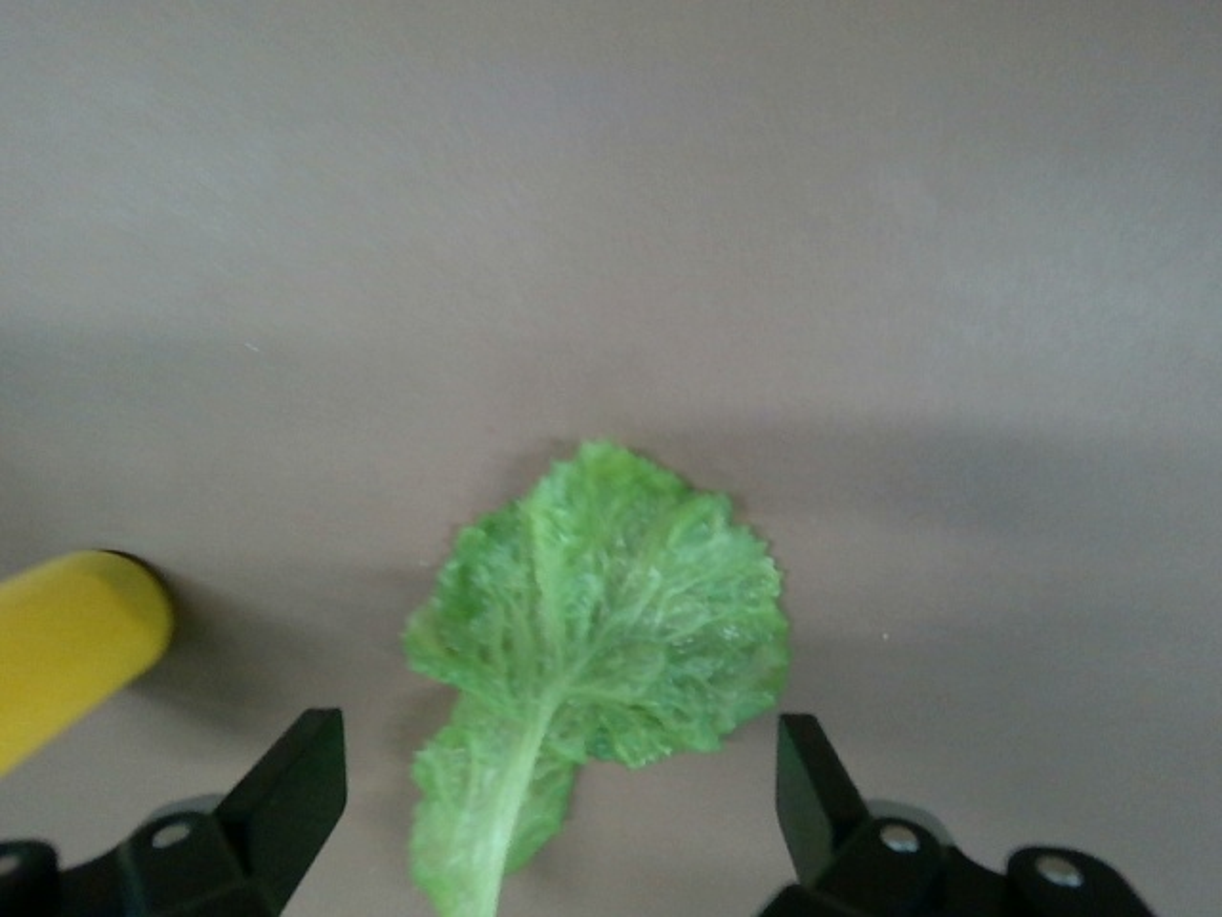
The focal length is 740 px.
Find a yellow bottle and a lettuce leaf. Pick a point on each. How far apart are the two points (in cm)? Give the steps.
Yellow bottle: pixel (86, 619), depth ≈ 22.0 cm
Lettuce leaf: pixel (600, 619), depth ≈ 23.8 cm
Difference across the image ≈ 15.4 cm
Depth difference = 23.8 - 22.0 = 1.8 cm
Distance = √(difference across the image² + depth difference²) = √(15.4² + 1.8²) = 15.5 cm
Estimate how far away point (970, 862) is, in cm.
10.5
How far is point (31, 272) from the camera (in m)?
0.237
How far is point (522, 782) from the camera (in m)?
0.239
